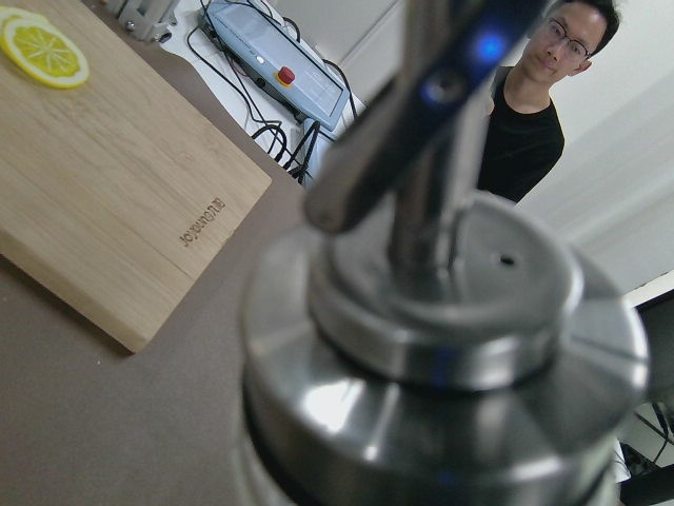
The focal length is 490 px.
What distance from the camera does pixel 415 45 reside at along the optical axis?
8.8 centimetres

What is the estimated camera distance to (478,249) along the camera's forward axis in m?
0.128

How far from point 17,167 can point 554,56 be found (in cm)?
134.6

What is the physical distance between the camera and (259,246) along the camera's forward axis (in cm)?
44.0

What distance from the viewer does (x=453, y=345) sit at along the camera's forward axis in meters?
0.105

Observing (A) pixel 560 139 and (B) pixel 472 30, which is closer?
(B) pixel 472 30

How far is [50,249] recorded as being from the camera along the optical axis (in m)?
0.282

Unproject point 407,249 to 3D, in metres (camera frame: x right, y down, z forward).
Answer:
(0.017, -0.001, 0.118)

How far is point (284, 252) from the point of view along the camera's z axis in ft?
0.454

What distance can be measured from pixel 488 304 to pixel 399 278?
2.1 cm

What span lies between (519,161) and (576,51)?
31.6 cm

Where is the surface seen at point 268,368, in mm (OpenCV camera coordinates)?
(-16, 27, 112)

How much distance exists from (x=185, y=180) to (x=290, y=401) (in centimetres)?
32.4

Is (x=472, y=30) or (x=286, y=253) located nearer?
(x=472, y=30)

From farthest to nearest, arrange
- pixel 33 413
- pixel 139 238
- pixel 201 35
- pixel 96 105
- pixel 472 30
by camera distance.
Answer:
pixel 201 35 > pixel 96 105 > pixel 139 238 > pixel 33 413 > pixel 472 30

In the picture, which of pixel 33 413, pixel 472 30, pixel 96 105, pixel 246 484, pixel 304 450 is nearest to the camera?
pixel 472 30

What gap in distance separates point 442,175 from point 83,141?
1.044 feet

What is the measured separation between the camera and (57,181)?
31.0 centimetres

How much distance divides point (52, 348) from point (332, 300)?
222 mm

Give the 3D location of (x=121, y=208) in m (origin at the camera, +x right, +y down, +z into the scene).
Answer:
(-0.149, -0.030, 0.335)

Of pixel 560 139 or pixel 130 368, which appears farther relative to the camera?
pixel 560 139

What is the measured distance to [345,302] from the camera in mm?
115

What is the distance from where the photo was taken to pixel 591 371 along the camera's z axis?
0.110m
